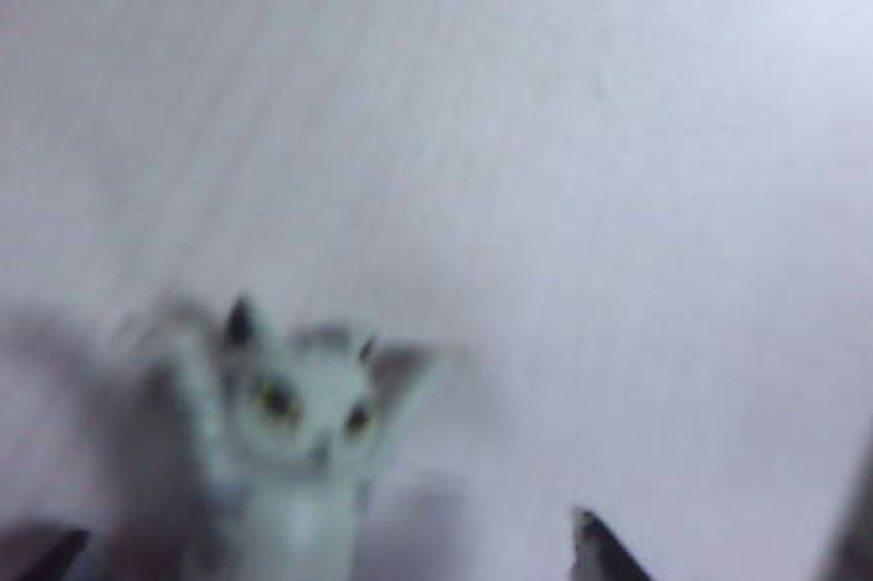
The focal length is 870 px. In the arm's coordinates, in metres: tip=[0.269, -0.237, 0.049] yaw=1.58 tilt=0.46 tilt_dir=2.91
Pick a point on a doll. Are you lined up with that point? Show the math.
Doll: pixel (281, 477)
Spot straight below the gripper: (335, 525)
Offset right in the image ≈ -0.007 m
Offset up in the image ≈ 0.006 m
Image right, in the arm's axes = (cos(yaw), sin(yaw)) = (cos(1.58), sin(1.58)) = (-0.009, 1.000)
Image up, in the arm's axes = (-sin(yaw), cos(yaw)) = (-1.000, -0.009)
Move = offset right × image right + offset up × image up = -0.007 × (-0.009, 1.000) + 0.006 × (-1.000, -0.009) = (-0.006, -0.007) m
New position = tip + move = (0.269, -0.237) + (-0.006, -0.007) = (0.263, -0.244) m
Length of the move = √((-0.006)² + (-0.007)²) = 0.009 m
Lined up (within 0.02 m)? 0.009 < 0.02, so yes
